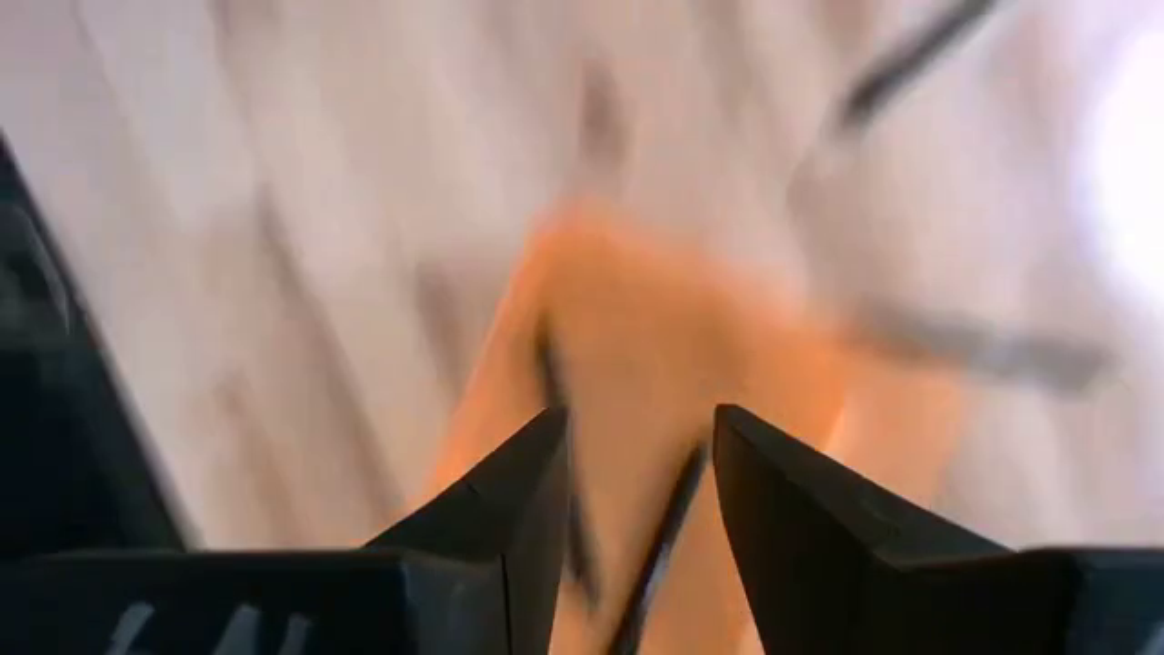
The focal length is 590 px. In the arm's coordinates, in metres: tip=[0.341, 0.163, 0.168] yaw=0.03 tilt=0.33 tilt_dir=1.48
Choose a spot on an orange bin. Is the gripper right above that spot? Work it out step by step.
Orange bin: pixel (673, 364)
Spot straight below the gripper: (597, 352)
Error right in the picture: about 0.038 m
Error up in the picture: about -0.006 m
Picture right, in the arm's axes = (cos(yaw), sin(yaw)) = (cos(0.03), sin(0.03)) = (1.000, 0.030)
Picture up, in the arm's axes = (-sin(yaw), cos(yaw)) = (-0.030, 1.000)
Move = error right * picture right + error up * picture up = 0.038 * (1.000, 0.030) + (-0.006) * (-0.030, 1.000) = (0.038, -0.005) m
Goal = tip + move = (0.341, 0.163) + (0.038, -0.005) = (0.379, 0.158) m
Length of the move = sqrt(0.038^2 + (-0.005)^2) = 0.038 m
Lined up (within 0.02 m)? 0.038 >= 0.02, so no
